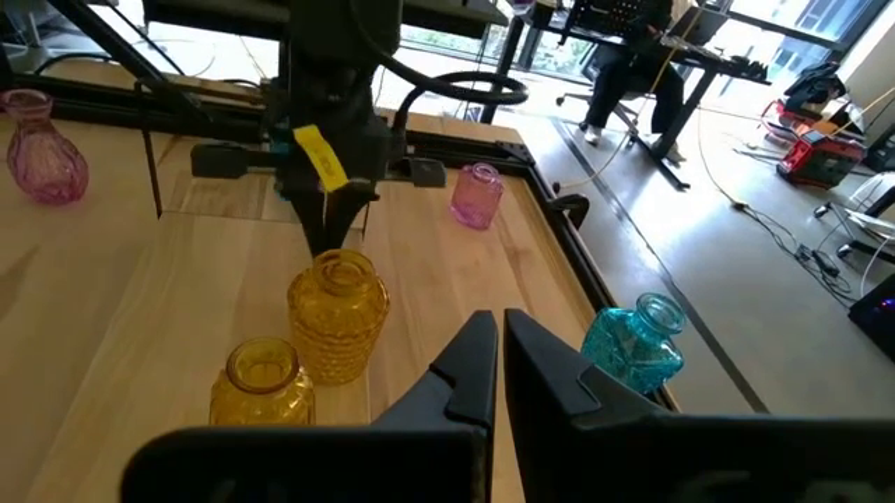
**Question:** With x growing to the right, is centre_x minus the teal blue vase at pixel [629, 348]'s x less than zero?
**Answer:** yes

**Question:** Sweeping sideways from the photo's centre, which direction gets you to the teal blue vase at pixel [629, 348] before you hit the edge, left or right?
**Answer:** right

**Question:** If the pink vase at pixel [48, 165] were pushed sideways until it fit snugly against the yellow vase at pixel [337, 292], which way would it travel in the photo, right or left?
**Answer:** right

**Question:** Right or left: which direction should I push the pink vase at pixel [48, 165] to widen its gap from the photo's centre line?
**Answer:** left

